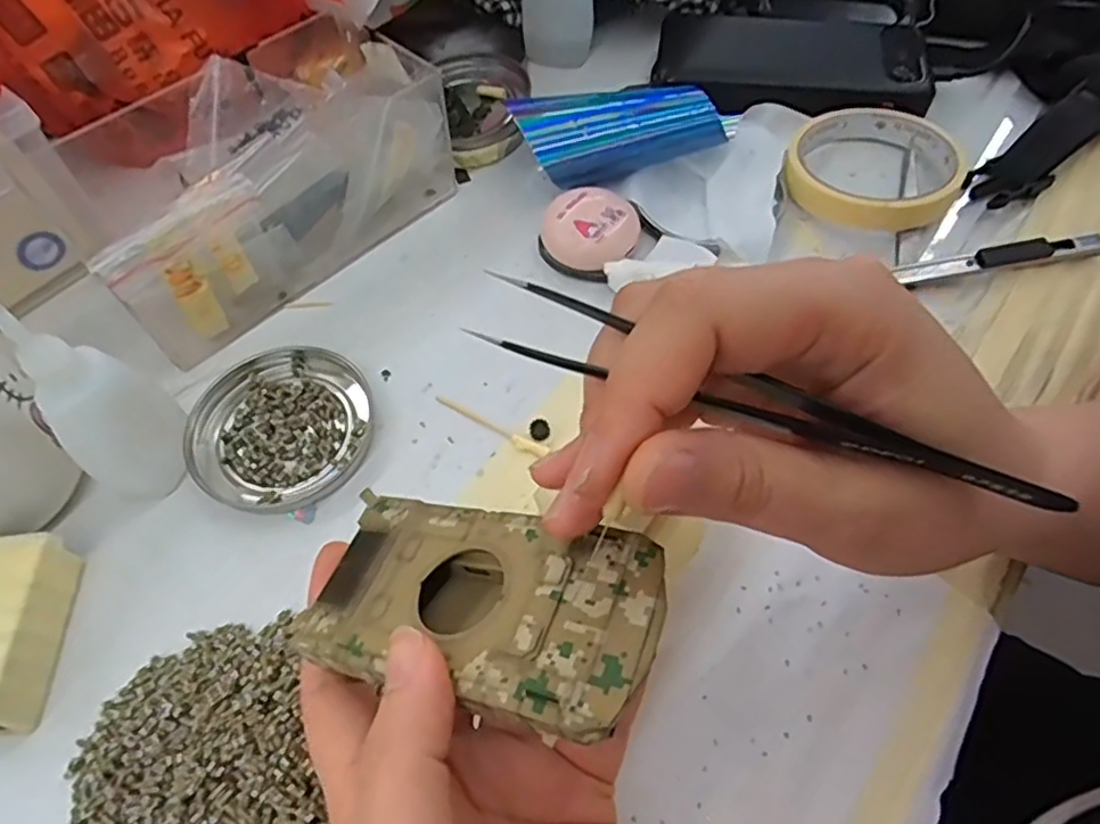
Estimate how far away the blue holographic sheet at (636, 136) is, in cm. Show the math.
Edge pixels: (522, 138), (739, 117)
Real size ≈ 11.5 cm
Apparent size = √((739 − 522)² + (138 − 117)²) = 218 px
Focal length ≈ 700 px
Depth = focal length × real size / apparent size = 700 × 11.5 / 218 = 36.9 cm
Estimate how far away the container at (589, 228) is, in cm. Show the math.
Edge pixels: (539, 234), (640, 234)
Real size ≈ 5.1 cm
Apparent size = 640 − 539 = 101 px
Depth = focal length × real size / apparent size = 700 × 5.1 / 101 = 35.3 cm
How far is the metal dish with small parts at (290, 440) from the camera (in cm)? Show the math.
Edge pixels: (185, 427), (373, 427)
Real size ≈ 8.3 cm
Apparent size = 373 − 185 = 188 px
Depth = focal length × real size / apparent size = 700 × 8.3 / 188 = 30.9 cm
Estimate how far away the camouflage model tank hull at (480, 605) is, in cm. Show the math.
Edge pixels: (337, 564), (656, 652)
Real size ≈ 8.7 cm
Apparent size = √((656 − 337)² + (652 − 564)²) = 331 px
Depth = focal length × real size / apparent size = 700 × 8.7 / 331 = 18.4 cm
